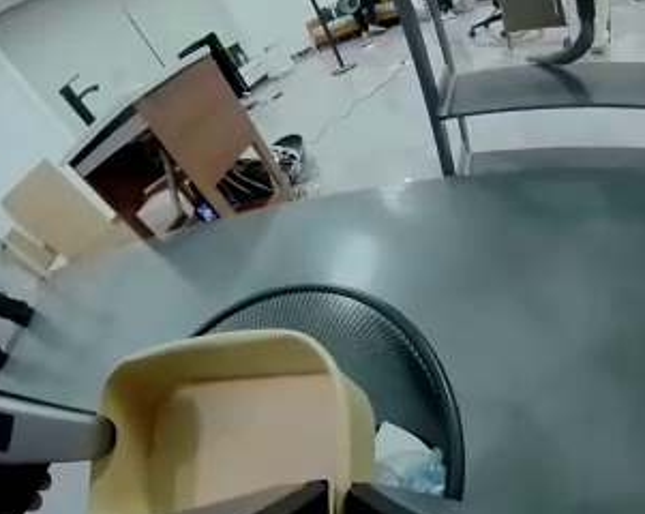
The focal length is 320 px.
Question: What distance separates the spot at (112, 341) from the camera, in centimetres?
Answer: I'd estimate 91.9 centimetres.

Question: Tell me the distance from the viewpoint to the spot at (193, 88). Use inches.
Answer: 39.4 inches or so.

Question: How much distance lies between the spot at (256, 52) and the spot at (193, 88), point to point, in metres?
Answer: Somewhere around 5.082 metres.

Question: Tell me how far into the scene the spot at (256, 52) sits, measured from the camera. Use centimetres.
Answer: Depth: 515.0 centimetres.

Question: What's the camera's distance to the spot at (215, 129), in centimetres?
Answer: About 107.2 centimetres from the camera.

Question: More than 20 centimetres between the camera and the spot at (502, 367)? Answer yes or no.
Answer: yes

